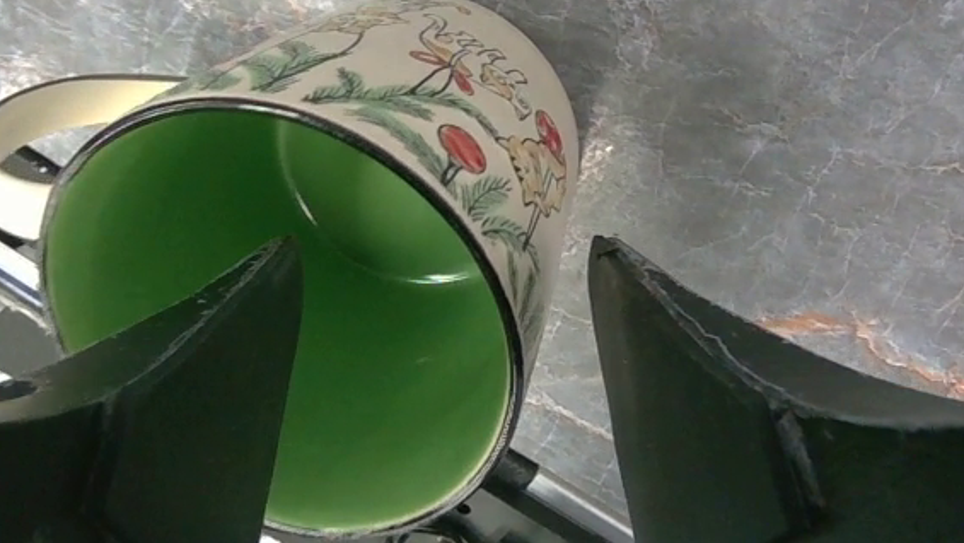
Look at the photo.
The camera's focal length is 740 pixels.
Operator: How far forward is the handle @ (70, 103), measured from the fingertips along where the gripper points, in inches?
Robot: 2.3 in
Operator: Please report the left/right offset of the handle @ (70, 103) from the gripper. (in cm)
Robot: 10.3 cm to the left
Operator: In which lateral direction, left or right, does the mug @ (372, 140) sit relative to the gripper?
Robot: left
